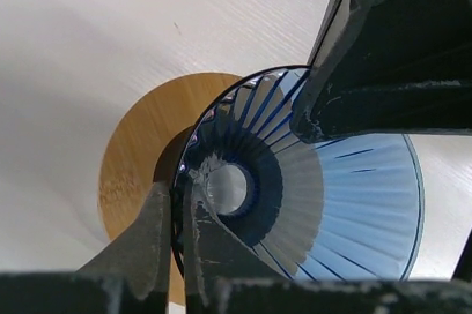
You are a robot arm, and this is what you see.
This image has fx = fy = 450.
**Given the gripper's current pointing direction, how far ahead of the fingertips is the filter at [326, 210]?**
0.020 metres

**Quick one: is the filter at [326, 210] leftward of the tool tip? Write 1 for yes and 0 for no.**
0

